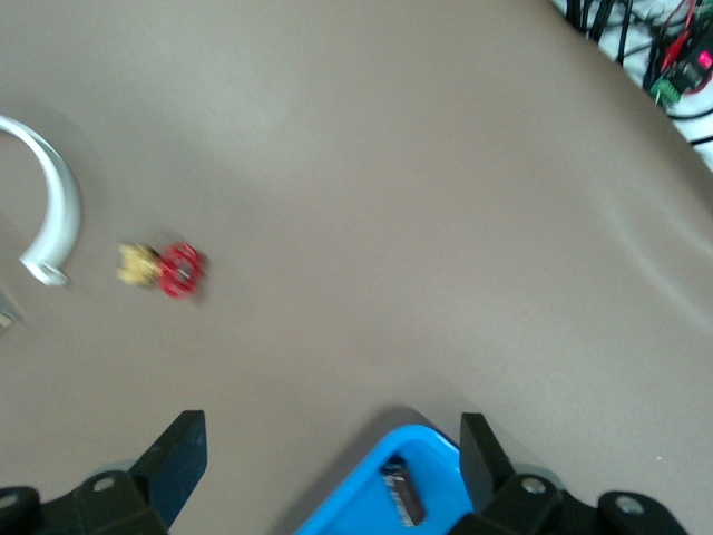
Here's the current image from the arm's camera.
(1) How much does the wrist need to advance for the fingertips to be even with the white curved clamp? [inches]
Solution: 9.9 inches in the pointing direction.
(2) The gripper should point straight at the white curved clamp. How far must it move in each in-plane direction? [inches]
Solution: Shift it 11.2 inches to the left and 2.6 inches up.
